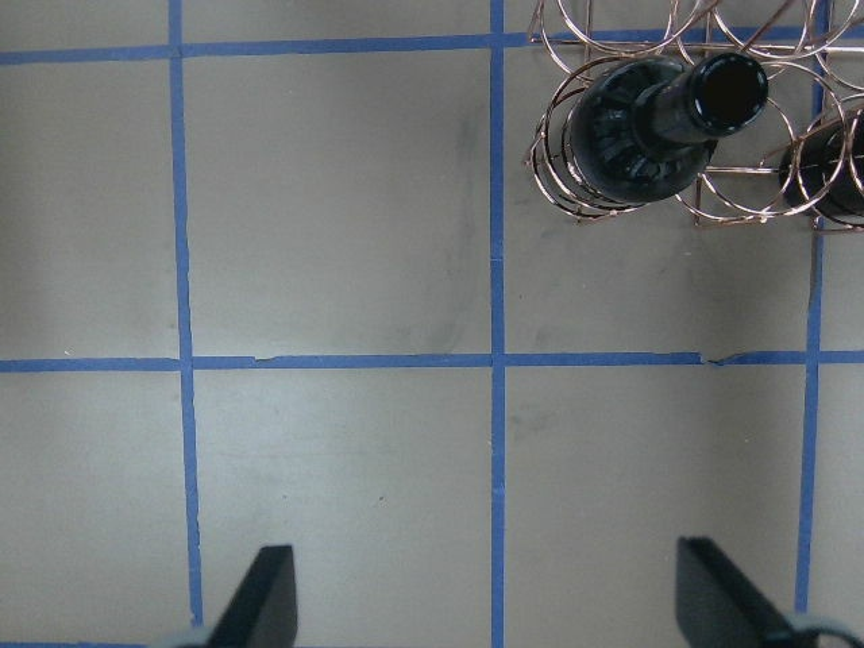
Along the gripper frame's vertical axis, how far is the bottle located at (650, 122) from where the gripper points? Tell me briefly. It's 13.5 cm up.
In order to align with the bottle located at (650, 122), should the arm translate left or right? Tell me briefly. right
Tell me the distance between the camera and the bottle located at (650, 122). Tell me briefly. It's 26.6 cm away.
